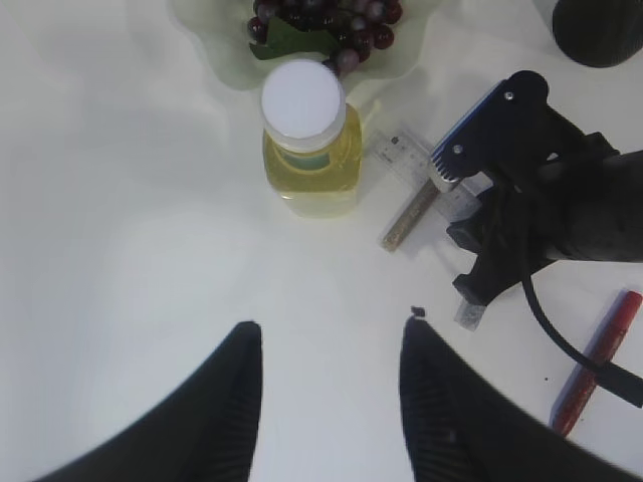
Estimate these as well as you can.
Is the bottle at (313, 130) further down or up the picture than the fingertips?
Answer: up
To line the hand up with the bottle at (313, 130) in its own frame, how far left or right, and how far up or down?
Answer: 0.007 m to the left; 0.032 m up
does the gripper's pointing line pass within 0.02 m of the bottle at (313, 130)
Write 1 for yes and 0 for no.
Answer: 0
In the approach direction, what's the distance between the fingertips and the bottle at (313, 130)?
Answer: approx. 0.126 m
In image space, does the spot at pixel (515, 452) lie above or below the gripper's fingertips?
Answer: below
